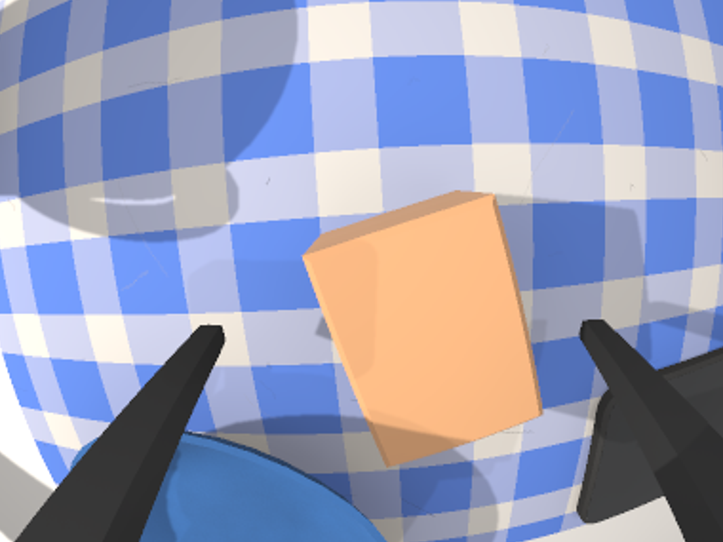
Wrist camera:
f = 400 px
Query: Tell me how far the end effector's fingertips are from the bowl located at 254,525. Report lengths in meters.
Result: 0.107 m.
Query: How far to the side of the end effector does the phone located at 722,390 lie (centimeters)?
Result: Right by 14.0 cm.
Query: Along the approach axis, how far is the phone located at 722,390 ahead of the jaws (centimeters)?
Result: 0.6 cm.
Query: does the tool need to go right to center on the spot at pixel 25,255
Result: No.
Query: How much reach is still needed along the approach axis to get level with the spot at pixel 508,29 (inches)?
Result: 1.7 in.
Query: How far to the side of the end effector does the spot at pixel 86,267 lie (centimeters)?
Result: Left by 10.6 cm.
